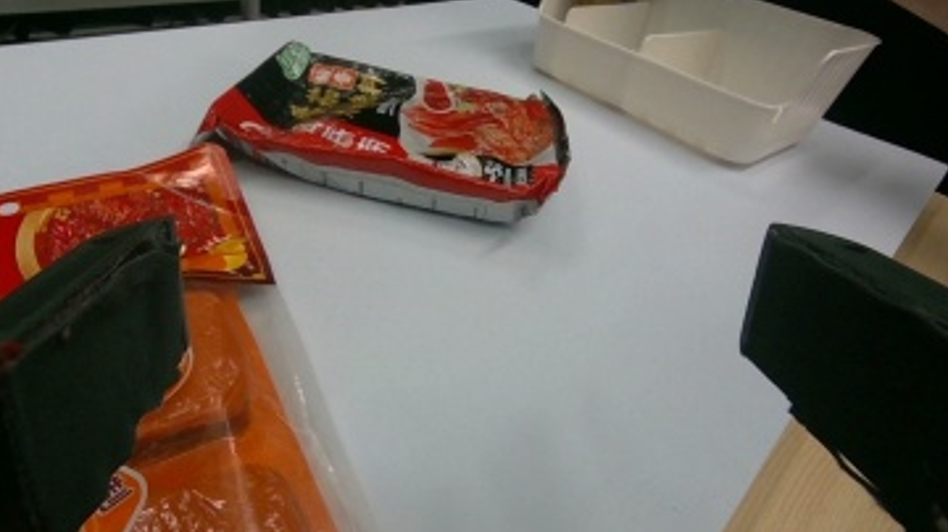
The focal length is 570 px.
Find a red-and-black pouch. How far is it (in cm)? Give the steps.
Position in the image: (406, 130)
Edge pixels: (221, 96), (564, 168)
Apparent size = sqrt((564 - 221)^2 + (168 - 96)^2) = 350 px
Real size: about 19.3 cm
Distance from the camera = focal length * real size / apparent size = 570 * 19.3 / 350 = 31.4 cm
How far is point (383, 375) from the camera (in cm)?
21.7
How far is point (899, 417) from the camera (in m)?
0.065
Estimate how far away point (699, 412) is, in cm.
22.6
